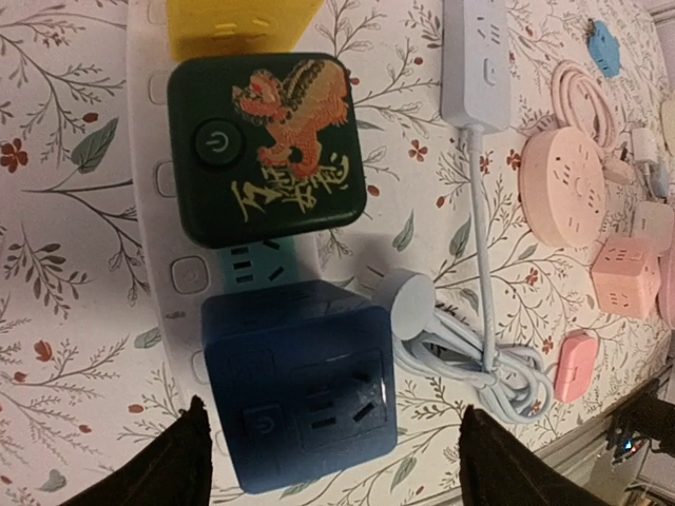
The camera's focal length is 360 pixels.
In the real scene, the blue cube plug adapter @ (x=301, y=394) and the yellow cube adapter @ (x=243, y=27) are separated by 13.5 cm, point to point.
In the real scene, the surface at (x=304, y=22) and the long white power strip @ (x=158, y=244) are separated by 11.0 cm, point to point.
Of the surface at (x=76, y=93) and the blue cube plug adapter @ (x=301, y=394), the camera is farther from the surface at (x=76, y=93).
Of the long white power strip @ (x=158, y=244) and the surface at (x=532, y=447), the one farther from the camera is the surface at (x=532, y=447).
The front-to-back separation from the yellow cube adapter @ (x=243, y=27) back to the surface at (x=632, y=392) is 27.0 cm.
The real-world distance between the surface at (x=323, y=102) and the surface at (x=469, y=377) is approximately 17.2 cm.
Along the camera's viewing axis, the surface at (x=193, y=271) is 14.5 cm out.
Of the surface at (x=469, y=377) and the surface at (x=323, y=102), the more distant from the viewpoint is the surface at (x=469, y=377).
